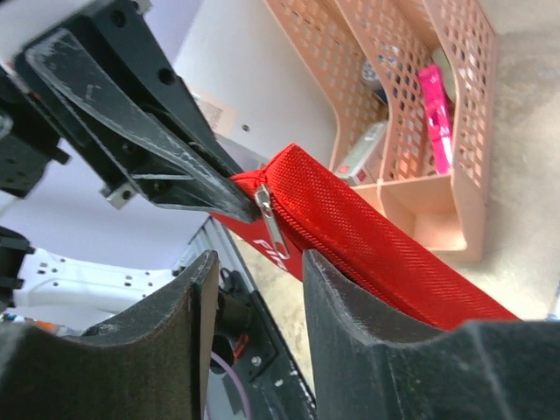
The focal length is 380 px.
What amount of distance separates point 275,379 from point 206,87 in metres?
0.404

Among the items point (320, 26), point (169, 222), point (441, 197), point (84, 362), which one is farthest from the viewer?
point (169, 222)

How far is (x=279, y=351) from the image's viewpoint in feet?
1.801

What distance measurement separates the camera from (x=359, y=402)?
0.064 meters

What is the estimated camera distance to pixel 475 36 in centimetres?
46.4

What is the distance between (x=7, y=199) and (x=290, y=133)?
329 mm

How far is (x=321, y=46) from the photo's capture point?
515 mm

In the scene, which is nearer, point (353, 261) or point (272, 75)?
point (353, 261)

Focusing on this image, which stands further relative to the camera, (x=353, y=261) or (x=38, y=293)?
(x=38, y=293)

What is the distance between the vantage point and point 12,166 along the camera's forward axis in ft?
0.936

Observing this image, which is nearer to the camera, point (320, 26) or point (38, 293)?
point (38, 293)

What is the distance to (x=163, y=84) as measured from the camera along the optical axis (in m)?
0.183

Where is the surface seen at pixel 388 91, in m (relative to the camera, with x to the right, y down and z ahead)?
(0.132, -0.144, 0.468)

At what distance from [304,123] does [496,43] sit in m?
0.273

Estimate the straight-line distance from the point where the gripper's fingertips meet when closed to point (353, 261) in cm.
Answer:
3.9

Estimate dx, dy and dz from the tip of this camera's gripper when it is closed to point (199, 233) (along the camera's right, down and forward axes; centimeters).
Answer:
(-17.5, 3.5, 71.0)

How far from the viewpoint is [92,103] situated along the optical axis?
0.558ft

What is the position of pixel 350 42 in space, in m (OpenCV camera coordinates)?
(0.102, -0.244, 0.560)

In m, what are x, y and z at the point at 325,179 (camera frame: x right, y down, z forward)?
(0.019, -0.012, 0.157)

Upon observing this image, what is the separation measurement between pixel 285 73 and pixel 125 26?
0.363 metres

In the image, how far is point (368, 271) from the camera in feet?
0.524

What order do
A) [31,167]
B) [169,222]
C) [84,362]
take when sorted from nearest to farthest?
[84,362] → [31,167] → [169,222]

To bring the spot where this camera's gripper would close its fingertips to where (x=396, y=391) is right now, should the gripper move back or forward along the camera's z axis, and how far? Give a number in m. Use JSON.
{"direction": "back", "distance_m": 0.097}

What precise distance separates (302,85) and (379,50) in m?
0.112

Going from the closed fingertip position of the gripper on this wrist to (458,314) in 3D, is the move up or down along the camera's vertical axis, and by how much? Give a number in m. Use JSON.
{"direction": "down", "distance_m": 0.028}

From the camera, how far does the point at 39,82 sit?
170mm

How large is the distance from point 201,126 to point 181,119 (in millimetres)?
10
